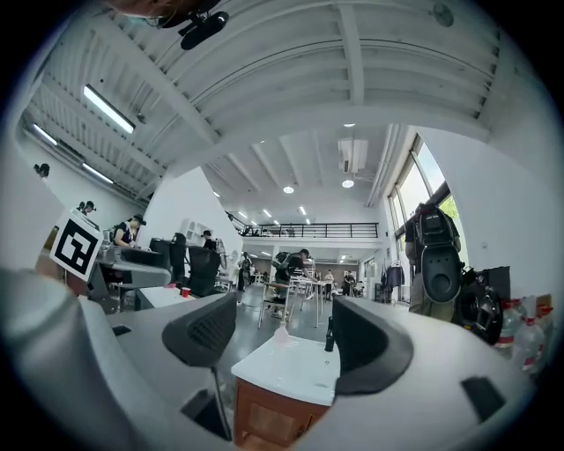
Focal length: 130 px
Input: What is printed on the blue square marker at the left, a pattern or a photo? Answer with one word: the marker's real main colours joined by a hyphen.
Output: Black-white
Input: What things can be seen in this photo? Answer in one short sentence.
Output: There are gripper fingers, a small white-topped cabinet, bottles, a black and white marker, chairs, tables, people, windows and ceiling lights.
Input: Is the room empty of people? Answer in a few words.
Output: No, people are there.
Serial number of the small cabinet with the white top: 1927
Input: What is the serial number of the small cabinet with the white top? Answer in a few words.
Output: It is 1927.
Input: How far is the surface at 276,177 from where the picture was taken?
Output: 7.17 m
